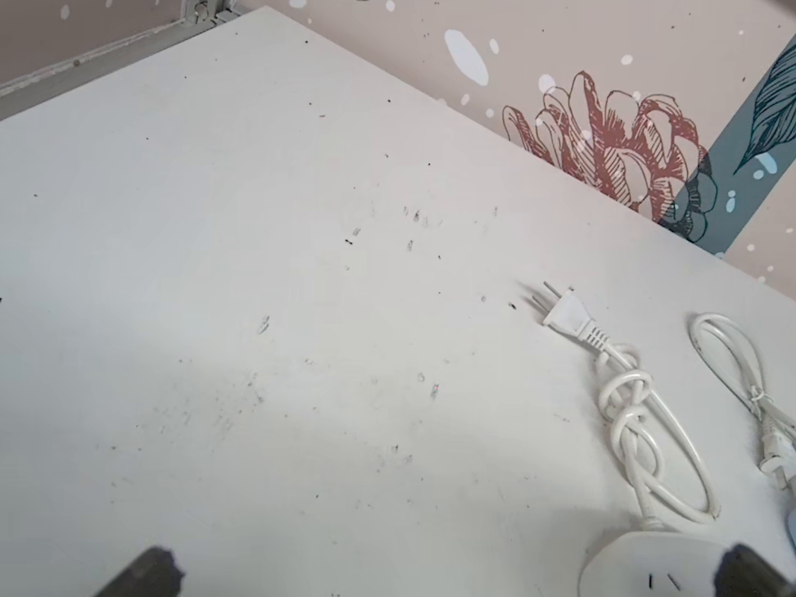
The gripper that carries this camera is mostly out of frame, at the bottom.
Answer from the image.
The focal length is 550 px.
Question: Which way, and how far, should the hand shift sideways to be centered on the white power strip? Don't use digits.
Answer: Nine centimetres right.

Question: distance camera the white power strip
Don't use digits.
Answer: Twenty-four centimetres.

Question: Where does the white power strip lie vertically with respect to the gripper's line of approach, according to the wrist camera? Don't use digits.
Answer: Fourteen centimetres down.

